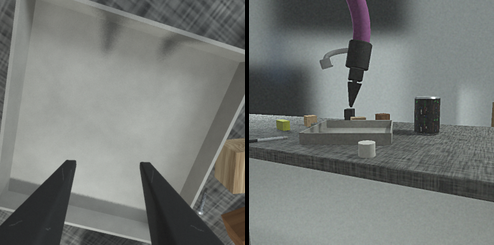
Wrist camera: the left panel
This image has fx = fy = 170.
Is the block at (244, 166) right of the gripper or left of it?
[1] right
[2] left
[1] right
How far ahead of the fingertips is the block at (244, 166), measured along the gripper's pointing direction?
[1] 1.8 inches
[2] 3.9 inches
[1] 1.8 inches
